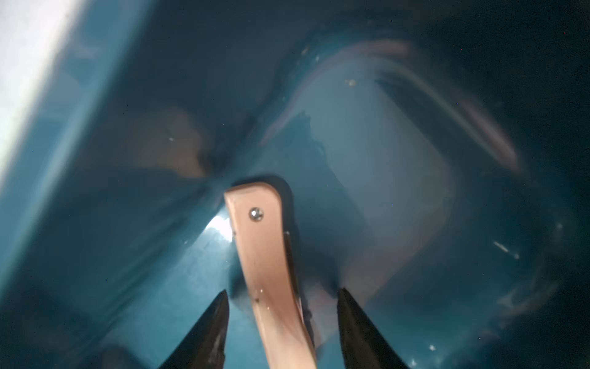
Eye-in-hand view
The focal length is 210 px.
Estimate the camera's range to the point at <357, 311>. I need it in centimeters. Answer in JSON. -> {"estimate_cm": 7.8}
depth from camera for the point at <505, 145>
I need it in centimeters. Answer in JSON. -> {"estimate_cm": 8.3}
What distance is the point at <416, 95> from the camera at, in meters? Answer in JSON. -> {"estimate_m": 0.079}
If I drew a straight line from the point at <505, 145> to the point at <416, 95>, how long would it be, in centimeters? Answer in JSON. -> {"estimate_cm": 4.2}
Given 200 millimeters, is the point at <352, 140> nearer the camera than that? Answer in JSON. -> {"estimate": true}
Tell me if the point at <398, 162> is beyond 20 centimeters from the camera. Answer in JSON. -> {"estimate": false}
